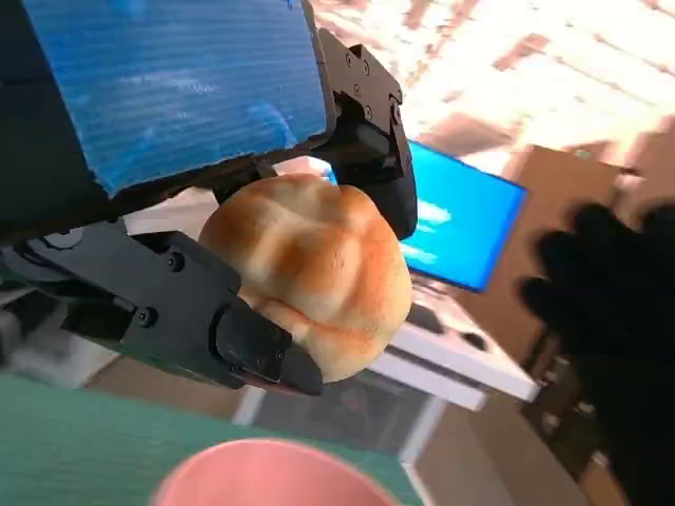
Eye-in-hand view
- Next: depth of point 50,423 minus depth of point 55,489. (Unit: cm) Roughly is fine. Number only.
= 6
- How far is point 399,424 beyond point 155,488 as seen from the camera? (Unit: cm) Roughly is fine. Number only.
= 99
- Point 416,429 nearer to the lens than point 192,473? Return a boolean.
= false
- How far off is point 619,182 from whoever took this picture? (Unit: cm) Roughly is fine. Number only.
= 312
